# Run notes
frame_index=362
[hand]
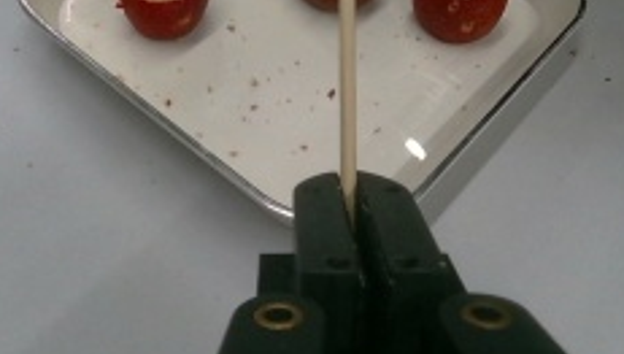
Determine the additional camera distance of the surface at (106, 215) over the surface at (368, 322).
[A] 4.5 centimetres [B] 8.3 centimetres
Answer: B
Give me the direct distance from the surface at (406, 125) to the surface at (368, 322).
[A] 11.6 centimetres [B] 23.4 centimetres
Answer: A
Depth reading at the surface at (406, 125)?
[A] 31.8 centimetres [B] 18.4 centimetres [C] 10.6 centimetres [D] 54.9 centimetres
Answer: B
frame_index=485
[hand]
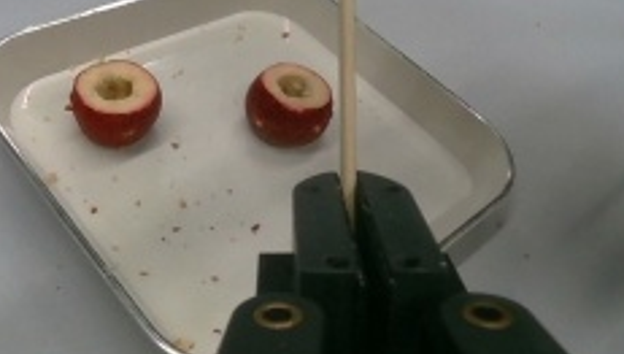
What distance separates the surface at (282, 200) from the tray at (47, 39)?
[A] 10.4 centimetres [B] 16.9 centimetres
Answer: A
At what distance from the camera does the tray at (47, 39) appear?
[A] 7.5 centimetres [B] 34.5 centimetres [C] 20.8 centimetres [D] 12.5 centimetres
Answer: C
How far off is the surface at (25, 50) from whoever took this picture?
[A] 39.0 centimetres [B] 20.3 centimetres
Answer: B
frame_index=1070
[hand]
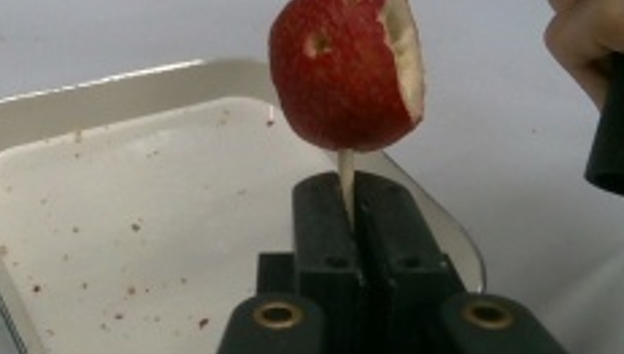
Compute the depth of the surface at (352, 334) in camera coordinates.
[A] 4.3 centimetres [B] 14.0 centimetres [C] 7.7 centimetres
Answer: C
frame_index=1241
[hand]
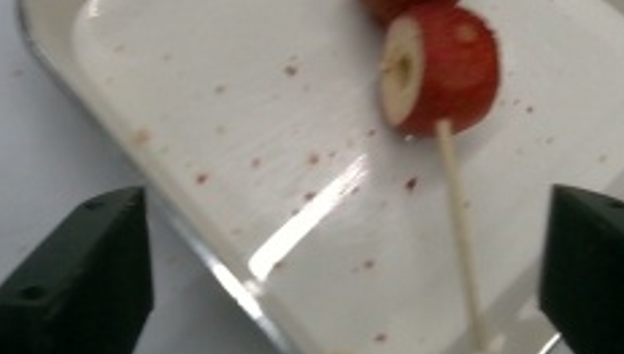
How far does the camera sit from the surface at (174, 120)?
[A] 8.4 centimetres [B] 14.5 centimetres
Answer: B
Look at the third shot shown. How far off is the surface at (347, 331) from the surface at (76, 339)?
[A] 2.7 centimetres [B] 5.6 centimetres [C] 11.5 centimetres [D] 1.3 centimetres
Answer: C
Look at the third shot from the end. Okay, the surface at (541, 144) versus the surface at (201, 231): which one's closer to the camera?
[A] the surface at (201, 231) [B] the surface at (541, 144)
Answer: A
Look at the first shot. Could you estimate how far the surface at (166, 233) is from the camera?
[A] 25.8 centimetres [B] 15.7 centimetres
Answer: B
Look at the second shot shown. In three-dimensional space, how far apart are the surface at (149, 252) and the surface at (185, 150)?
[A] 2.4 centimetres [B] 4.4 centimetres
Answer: B
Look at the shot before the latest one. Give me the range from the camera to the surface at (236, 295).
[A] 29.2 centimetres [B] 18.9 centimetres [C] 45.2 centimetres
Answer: B
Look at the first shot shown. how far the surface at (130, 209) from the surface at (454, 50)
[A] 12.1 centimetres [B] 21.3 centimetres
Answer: A
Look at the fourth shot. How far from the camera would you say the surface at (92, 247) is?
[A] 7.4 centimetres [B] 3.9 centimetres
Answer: A
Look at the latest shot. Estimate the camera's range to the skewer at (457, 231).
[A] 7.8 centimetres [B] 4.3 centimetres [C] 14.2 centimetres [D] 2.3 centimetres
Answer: C
